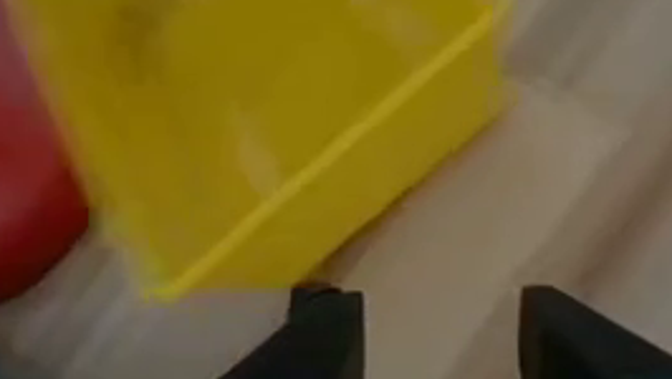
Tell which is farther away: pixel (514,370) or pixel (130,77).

Pixel (130,77).

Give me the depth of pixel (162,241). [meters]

0.219 m.

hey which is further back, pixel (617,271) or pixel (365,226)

Pixel (365,226).

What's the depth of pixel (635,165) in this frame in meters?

0.219 m.

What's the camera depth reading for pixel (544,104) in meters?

0.237 m.

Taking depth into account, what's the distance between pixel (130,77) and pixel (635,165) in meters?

0.175 m.

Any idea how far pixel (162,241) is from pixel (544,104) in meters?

0.115 m.

